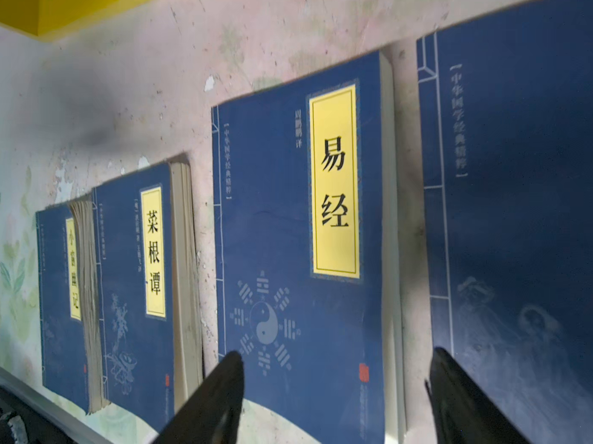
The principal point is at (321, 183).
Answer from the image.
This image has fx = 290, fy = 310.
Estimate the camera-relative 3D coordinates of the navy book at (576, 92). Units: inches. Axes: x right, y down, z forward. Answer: 3.7, -1.6, 4.4
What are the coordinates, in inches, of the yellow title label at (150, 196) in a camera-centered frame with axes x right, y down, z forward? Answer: -5.6, -0.1, 8.9
